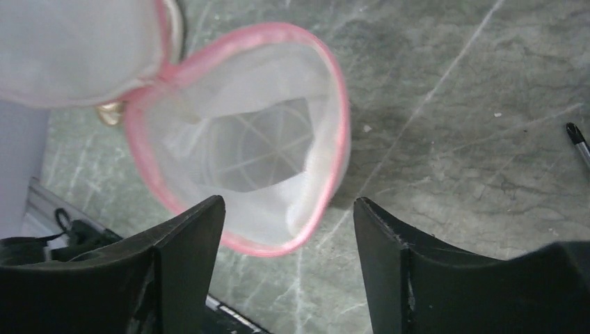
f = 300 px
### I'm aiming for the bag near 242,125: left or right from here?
Left.

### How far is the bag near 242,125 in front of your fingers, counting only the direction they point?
About 16.8 centimeters.

